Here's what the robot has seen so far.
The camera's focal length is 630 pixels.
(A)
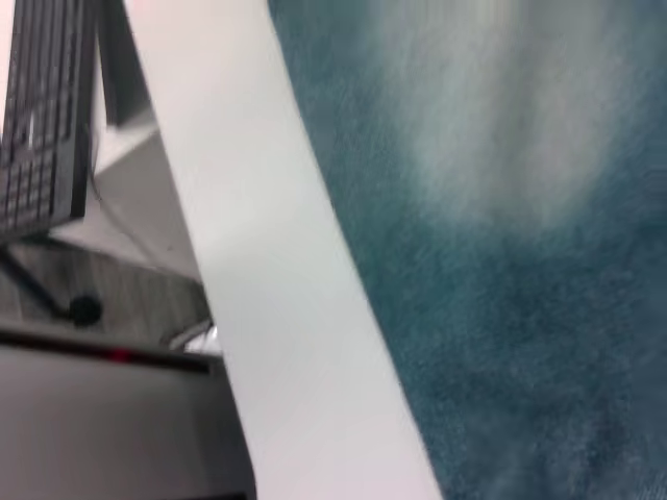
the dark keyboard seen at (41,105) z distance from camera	0.706 metres
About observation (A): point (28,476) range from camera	0.457 metres
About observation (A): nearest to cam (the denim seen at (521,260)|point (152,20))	the denim seen at (521,260)
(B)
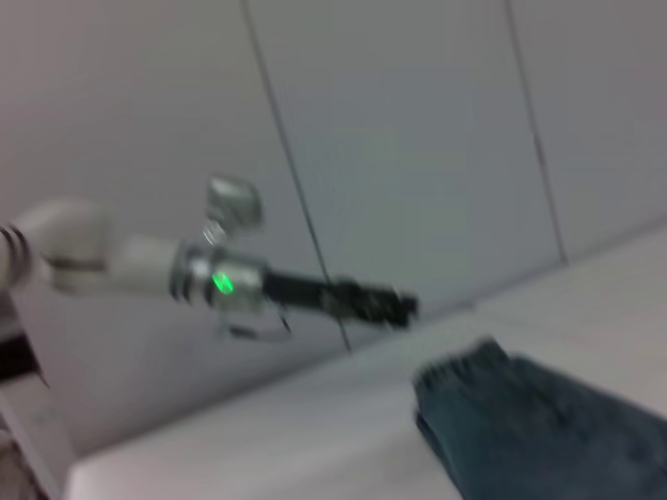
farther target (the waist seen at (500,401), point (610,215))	point (610,215)
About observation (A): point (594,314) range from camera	0.207 metres
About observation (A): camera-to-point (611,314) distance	0.204 metres
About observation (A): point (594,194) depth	0.216 metres
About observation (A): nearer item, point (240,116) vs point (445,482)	point (445,482)
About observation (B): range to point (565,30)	1.013 metres
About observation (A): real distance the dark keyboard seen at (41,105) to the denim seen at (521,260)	0.646 metres
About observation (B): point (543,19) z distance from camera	1.000 metres
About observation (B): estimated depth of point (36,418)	1.813 metres
